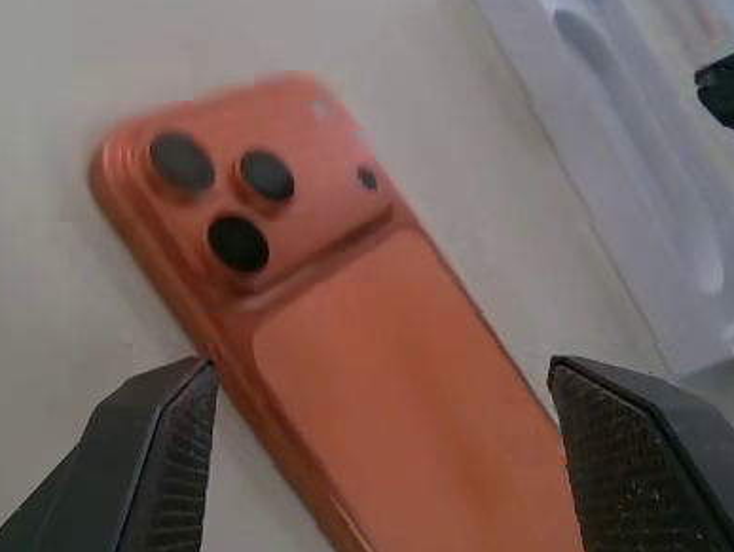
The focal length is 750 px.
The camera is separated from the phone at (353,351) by 17.0 centimeters.
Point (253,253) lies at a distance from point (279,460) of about 4.3 centimeters.
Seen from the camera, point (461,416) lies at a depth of 18.7 centimeters.
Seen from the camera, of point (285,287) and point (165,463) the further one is point (285,287).
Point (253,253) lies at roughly 15.7 centimeters from the camera.
